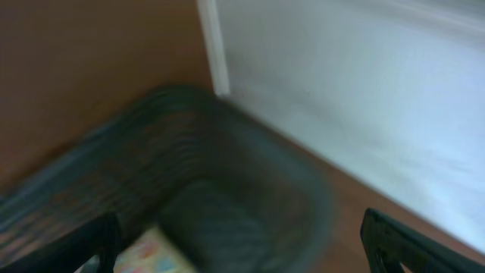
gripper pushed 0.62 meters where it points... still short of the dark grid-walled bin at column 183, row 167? no
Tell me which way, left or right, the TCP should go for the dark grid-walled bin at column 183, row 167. The side of the gripper that the dark grid-walled bin at column 183, row 167 is on is the left.
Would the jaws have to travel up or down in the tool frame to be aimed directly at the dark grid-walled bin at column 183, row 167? In the gripper's own frame, pointing straight at the dark grid-walled bin at column 183, row 167 requires the gripper to move down.
